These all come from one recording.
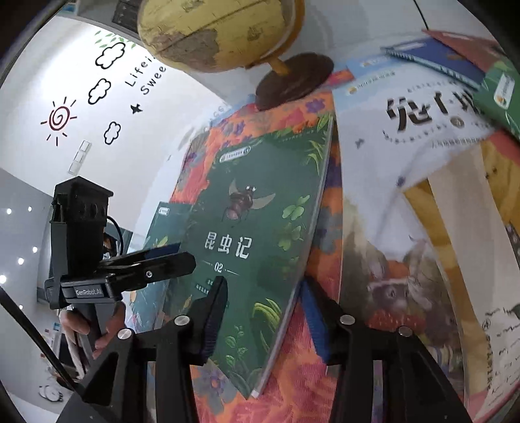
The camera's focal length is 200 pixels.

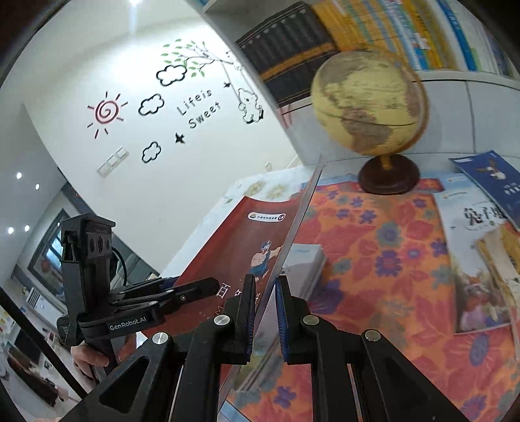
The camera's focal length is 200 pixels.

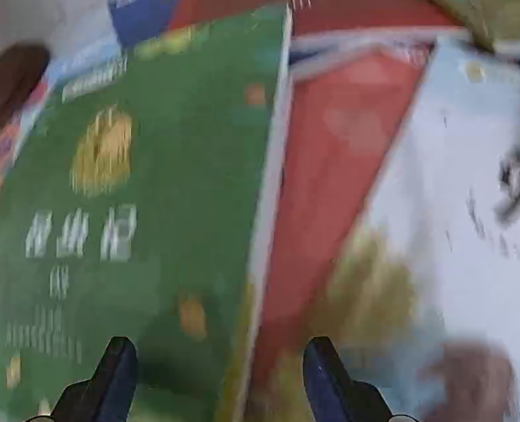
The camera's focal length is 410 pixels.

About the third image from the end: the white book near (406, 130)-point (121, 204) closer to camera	the white book near (406, 130)
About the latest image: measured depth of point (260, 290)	12.8 cm
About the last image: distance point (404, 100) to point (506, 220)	6.7 cm
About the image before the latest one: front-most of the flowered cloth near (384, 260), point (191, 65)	the flowered cloth near (384, 260)
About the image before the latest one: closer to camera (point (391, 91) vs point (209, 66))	point (391, 91)
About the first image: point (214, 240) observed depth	19.5 cm
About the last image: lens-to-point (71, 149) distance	19.2 cm
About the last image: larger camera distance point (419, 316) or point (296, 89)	point (296, 89)
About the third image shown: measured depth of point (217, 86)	17.1 cm
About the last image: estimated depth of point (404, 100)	16.5 cm
